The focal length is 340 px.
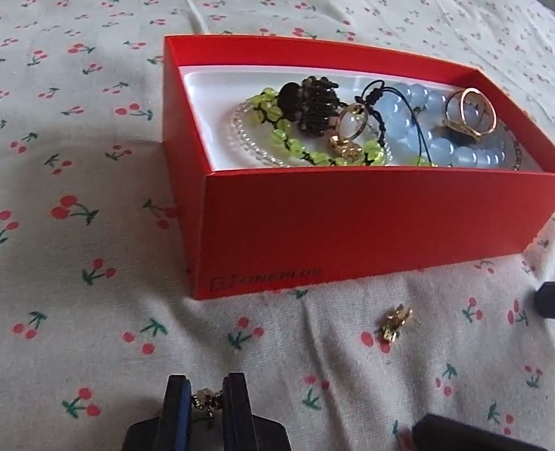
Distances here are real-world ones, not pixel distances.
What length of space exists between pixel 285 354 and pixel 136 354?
0.049 meters

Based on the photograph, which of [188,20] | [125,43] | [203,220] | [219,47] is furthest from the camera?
[188,20]

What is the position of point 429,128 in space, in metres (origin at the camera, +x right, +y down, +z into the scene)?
(0.075, -0.048, 0.188)

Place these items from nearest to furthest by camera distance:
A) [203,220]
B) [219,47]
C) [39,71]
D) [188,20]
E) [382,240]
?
[203,220] → [382,240] → [219,47] → [39,71] → [188,20]

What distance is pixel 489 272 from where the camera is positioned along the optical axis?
0.589 ft

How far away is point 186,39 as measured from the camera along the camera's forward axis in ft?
0.520

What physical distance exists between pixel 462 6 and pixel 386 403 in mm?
517

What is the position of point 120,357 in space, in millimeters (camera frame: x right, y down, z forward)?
(-49, 41, 117)

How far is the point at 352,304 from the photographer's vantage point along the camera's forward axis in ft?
0.497

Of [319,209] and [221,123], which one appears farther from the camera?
[221,123]

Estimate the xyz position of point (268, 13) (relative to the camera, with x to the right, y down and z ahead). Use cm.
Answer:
(-0.1, -17.8, 31.2)

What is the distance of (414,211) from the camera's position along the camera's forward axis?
0.450 feet

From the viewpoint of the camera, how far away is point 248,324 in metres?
0.135

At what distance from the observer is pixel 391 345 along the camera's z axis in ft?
0.474

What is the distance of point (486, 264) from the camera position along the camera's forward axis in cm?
18.3

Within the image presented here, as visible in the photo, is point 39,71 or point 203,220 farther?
point 39,71

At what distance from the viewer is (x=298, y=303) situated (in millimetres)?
146

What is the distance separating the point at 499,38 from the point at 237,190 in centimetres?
50.2

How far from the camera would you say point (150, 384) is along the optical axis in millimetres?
114

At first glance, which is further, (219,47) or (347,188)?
(219,47)

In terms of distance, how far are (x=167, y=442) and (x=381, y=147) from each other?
5.07 inches

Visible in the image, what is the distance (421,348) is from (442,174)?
66 mm

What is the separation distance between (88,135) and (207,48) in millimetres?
71
